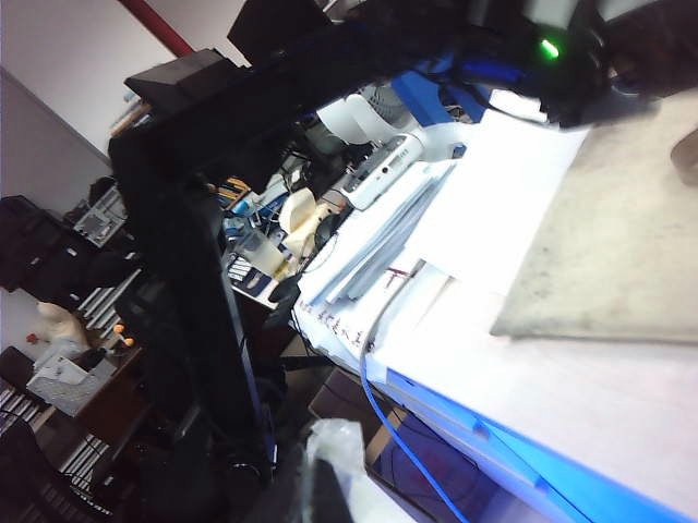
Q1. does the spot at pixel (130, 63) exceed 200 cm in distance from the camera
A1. yes

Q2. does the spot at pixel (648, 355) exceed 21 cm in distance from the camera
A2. yes

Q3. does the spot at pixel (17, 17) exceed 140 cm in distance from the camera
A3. yes

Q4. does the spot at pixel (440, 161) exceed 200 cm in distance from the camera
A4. no

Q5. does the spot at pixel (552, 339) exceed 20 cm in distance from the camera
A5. yes

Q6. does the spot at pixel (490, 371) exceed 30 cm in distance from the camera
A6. yes

